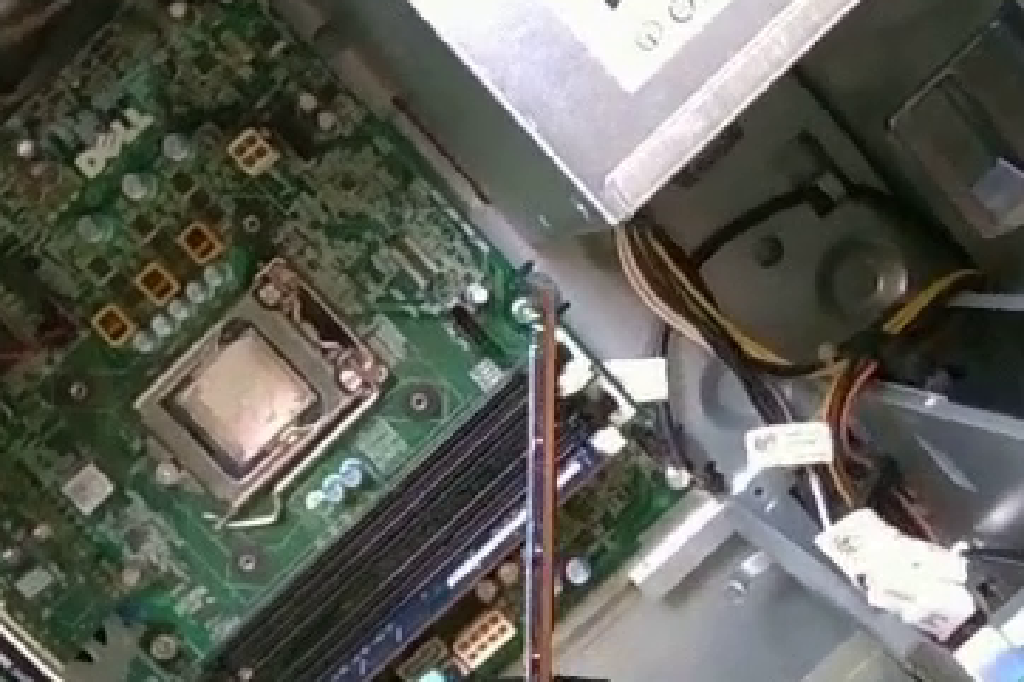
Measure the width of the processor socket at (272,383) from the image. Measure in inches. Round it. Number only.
3
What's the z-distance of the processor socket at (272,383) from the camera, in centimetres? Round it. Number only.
34
